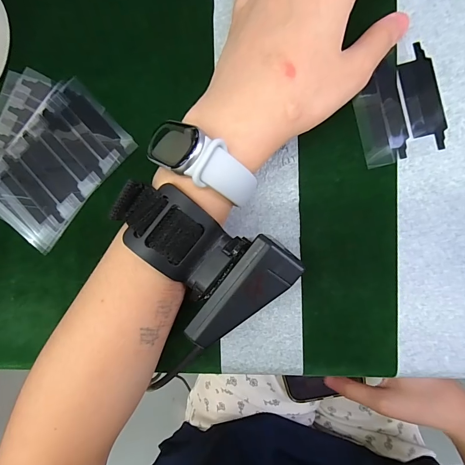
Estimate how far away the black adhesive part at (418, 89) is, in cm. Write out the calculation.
Edges: (413, 43), (438, 149)
Real size ≈ 6.5 cm
Size in the image = √((438 − 413)² + (149 − 43)²) = 109 px
Focal length ≈ 320 px
Distance from the camera = focal length × real size ÷ size in the image = 320 × 6.5 ÷ 109 = 19.1 cm
